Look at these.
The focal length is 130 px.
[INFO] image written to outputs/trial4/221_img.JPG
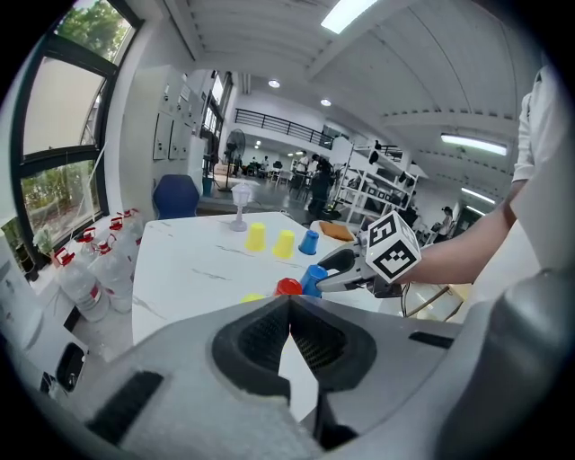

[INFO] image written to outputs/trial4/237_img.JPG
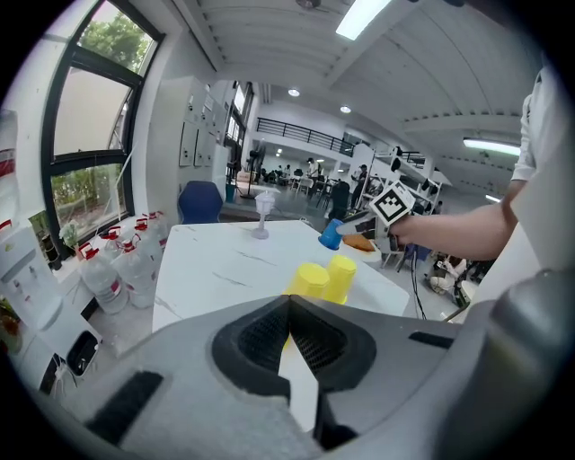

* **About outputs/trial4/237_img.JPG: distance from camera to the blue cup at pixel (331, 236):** 376 mm
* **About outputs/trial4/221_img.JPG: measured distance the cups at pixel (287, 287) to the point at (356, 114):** 3575 mm
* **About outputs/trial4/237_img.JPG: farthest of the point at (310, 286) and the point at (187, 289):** the point at (187, 289)
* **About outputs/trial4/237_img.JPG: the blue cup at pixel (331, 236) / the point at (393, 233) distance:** 164 mm
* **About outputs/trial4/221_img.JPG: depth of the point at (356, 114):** 2219 mm
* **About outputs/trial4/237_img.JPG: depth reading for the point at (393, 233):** 269 mm
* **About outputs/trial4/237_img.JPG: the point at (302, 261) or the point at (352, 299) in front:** the point at (352, 299)
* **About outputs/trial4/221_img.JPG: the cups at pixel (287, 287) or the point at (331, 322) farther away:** the cups at pixel (287, 287)
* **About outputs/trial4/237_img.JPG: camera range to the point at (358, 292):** 371 mm
